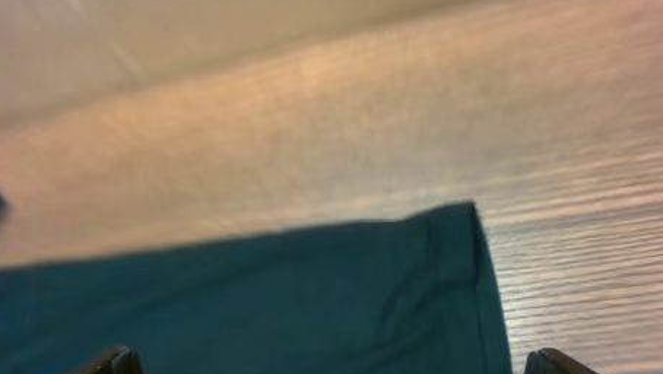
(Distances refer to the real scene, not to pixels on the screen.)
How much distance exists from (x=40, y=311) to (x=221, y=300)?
139 millimetres

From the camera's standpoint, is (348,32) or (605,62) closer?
(605,62)

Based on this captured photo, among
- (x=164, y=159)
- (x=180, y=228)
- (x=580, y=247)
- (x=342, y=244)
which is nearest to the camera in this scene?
(x=580, y=247)

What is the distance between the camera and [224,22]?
13.84 inches

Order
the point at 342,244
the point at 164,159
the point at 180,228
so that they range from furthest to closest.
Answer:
1. the point at 164,159
2. the point at 180,228
3. the point at 342,244

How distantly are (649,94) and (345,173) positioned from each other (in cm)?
19.0

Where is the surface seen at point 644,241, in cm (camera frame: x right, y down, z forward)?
(16.9, 3.0, 25.3)

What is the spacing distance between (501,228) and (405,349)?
89 mm

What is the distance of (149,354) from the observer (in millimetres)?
295

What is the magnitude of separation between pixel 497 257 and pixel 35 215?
1.115 feet

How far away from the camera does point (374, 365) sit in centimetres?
26.0

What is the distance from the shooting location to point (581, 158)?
0.915 ft

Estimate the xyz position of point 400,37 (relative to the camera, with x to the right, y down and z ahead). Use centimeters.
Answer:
(5.1, -10.9, 34.7)

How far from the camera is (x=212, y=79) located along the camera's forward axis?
0.376m

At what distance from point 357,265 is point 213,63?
0.207 meters

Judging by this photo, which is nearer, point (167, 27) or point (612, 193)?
point (612, 193)

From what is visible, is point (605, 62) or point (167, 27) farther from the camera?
point (167, 27)

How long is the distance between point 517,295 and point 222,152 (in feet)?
0.716

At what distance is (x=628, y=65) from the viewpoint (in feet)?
0.968

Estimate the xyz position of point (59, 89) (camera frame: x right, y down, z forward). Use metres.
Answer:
(-0.229, -0.081, 0.398)

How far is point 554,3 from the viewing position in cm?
32.6

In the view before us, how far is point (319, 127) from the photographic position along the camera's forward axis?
333mm

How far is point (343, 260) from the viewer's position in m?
0.289
